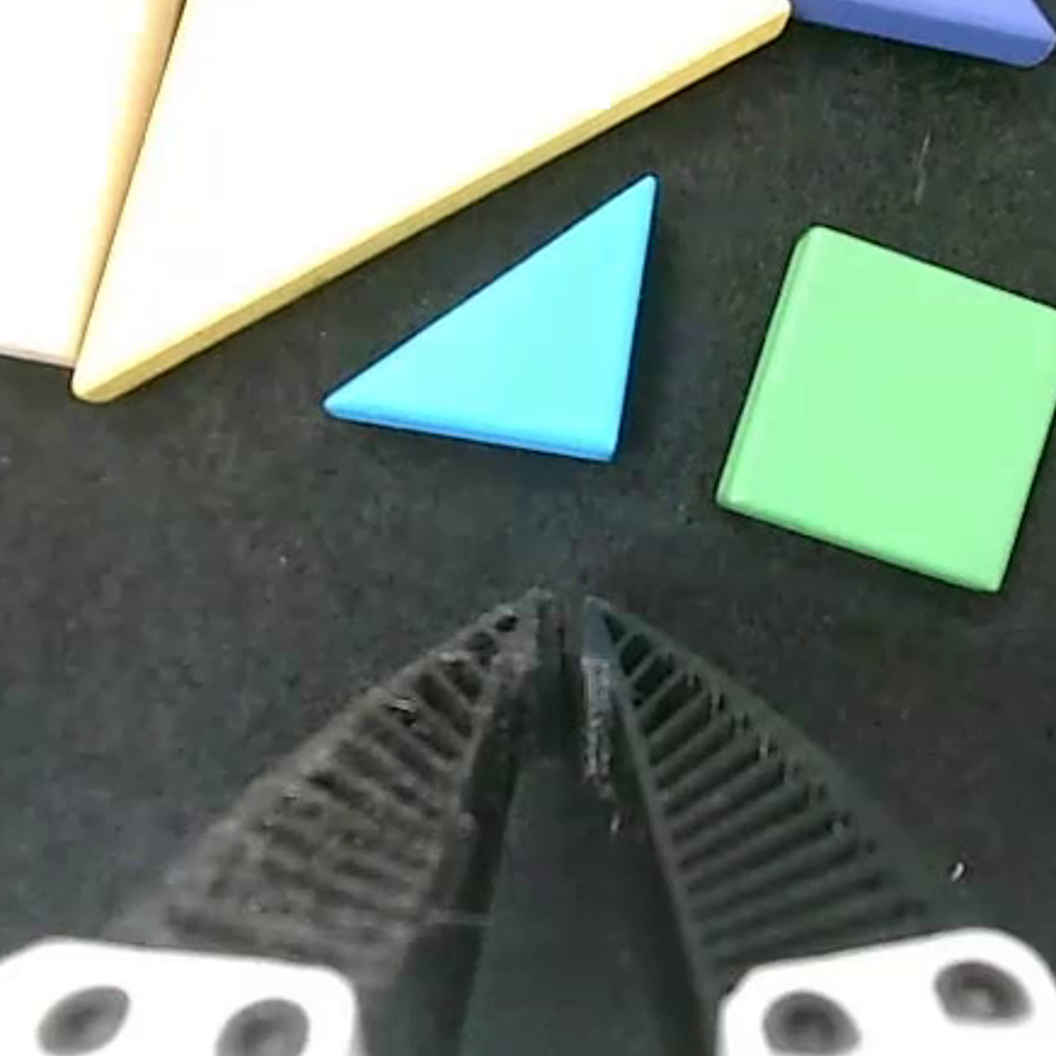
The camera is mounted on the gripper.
As the crow flies, the yellow triangle at (396, 83) to the blue triangle at (529, 354) is 0.04 meters.
The green square at (897, 403) lies at roughly 0.13 meters from the camera.
The width across the green square at (897, 403) works out to 0.04 meters.
From the lens, the yellow triangle at (396, 83) is about 0.13 meters away.
Along the camera's viewing axis, the blue triangle at (529, 354) is 0.13 meters out.
